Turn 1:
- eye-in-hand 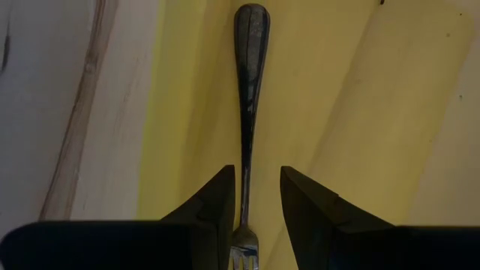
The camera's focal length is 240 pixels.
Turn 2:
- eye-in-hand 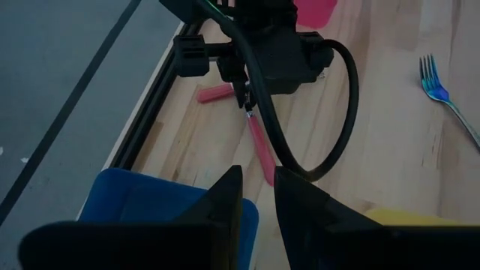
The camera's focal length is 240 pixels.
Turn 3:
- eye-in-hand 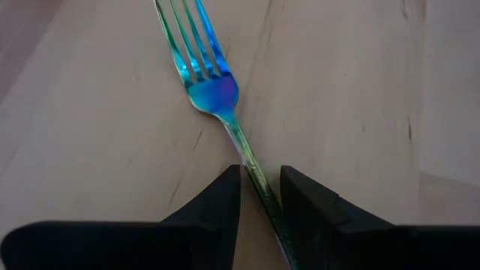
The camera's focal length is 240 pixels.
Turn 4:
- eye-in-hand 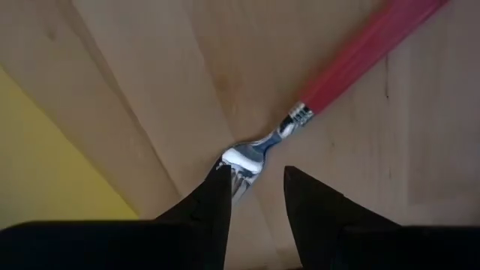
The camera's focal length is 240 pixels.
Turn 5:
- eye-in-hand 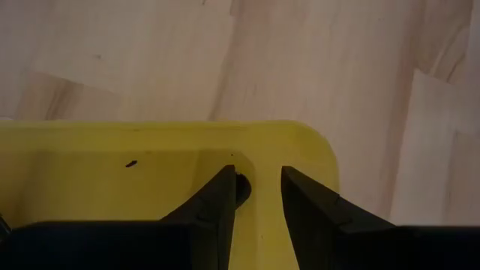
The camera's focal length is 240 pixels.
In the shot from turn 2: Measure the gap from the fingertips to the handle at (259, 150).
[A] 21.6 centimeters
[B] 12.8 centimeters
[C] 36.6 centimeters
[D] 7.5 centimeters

A

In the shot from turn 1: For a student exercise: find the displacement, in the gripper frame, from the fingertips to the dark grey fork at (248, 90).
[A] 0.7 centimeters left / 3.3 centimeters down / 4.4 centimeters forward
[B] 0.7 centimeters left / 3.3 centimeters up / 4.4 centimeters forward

B

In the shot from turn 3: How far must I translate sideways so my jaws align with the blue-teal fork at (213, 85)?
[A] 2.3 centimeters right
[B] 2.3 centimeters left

B

